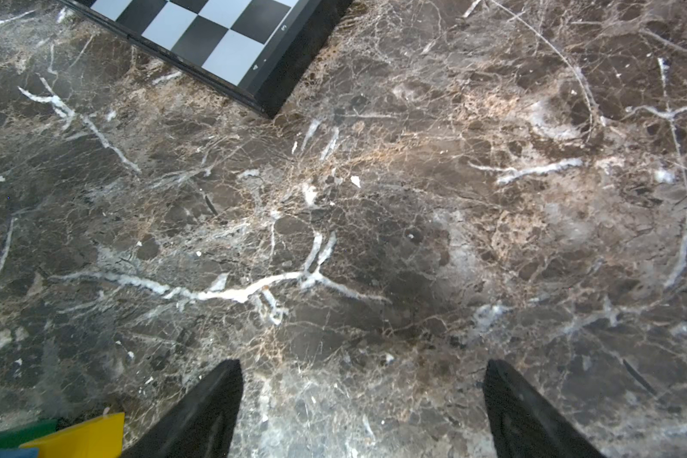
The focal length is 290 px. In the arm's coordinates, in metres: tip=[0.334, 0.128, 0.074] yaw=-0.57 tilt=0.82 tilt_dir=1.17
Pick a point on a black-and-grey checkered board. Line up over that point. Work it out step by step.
Black-and-grey checkered board: pixel (201, 0)
Where the gripper would land: (383, 351)
Offset right in the picture ~ -0.123 m
Offset up in the picture ~ 0.217 m
Picture right, in the arm's axes = (cos(yaw), sin(yaw)) = (cos(-0.57), sin(-0.57)) = (0.842, -0.540)
Picture up, in the arm's axes = (-sin(yaw), cos(yaw)) = (0.540, 0.842)
Move = offset right * picture right + offset up * picture up = -0.123 * (0.842, -0.540) + 0.217 * (0.540, 0.842) = (0.014, 0.249) m
Goal = tip + move = (0.334, 0.128) + (0.014, 0.249) = (0.348, 0.377) m
Distance to move = sqrt(0.014**2 + 0.249**2) = 0.249 m
Already lined up (within 0.02 m)? 0.249 >= 0.02, so no
